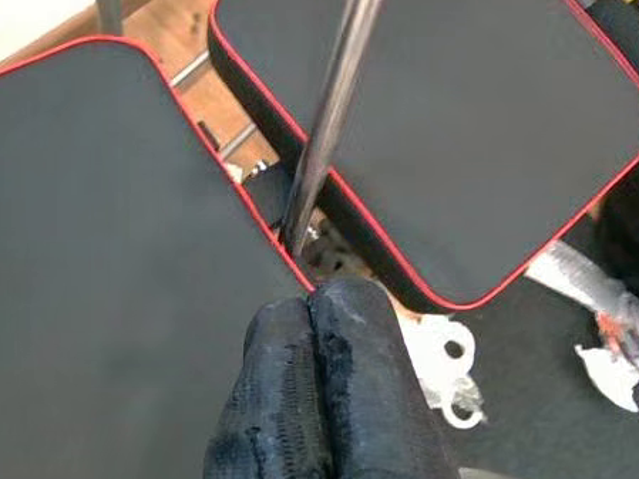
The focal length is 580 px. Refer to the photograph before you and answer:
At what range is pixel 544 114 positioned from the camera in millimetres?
472

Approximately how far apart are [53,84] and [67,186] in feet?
0.236

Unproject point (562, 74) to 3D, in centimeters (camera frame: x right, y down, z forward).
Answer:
(20.5, -14.0, 49.1)

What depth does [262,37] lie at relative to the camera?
429 millimetres

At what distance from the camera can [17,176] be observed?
331mm

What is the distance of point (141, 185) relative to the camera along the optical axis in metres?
0.356

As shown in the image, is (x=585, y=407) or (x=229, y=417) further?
(x=585, y=407)

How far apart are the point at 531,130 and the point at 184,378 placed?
328 millimetres

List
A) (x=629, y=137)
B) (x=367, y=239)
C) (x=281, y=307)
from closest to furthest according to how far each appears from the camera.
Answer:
(x=281, y=307), (x=367, y=239), (x=629, y=137)

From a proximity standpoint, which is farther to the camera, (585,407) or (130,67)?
(585,407)

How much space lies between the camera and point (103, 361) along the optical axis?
0.320 meters

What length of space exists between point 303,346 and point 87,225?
0.957 ft

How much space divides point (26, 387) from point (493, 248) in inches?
12.66

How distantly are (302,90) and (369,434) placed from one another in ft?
1.246

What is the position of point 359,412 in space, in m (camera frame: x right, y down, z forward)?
(0.005, 0.021, 0.069)

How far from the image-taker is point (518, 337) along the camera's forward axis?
961mm

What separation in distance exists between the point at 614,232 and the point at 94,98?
0.918 m

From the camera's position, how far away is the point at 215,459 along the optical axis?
0.221 feet

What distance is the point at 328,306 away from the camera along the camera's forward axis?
0.291ft

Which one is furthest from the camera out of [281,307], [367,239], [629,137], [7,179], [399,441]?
[629,137]

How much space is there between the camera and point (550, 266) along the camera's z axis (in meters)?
1.001

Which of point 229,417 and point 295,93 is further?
point 295,93

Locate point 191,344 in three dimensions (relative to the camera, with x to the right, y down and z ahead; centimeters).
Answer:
(-7.7, 6.3, 34.0)
